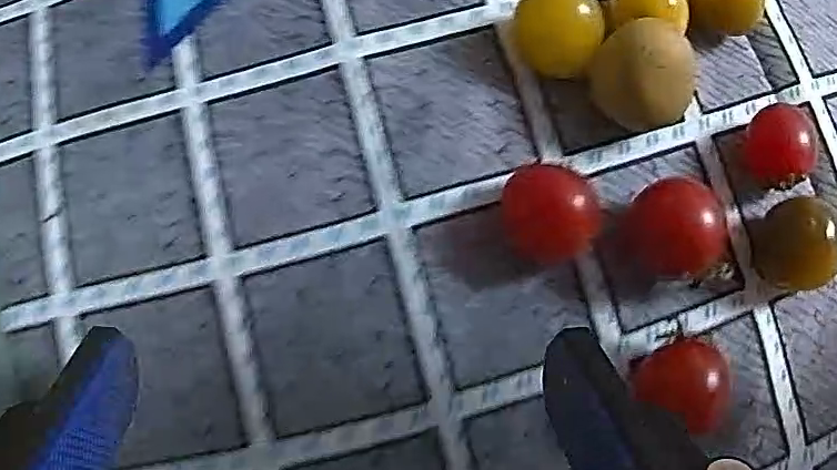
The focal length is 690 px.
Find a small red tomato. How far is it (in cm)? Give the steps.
Location: (551, 206)
Edges: (551, 164), (551, 263)
Size in pixels = 263 - 164 = 99 px
Real size: about 2.0 cm
Depth = focal length * real size / size in pixels = 690 * 2.0 / 99 = 13.9 cm
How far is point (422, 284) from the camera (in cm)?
14.5
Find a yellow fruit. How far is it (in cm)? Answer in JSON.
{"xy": [556, 27], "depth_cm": 14.5}
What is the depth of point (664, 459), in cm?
7.6
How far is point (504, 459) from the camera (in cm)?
13.2
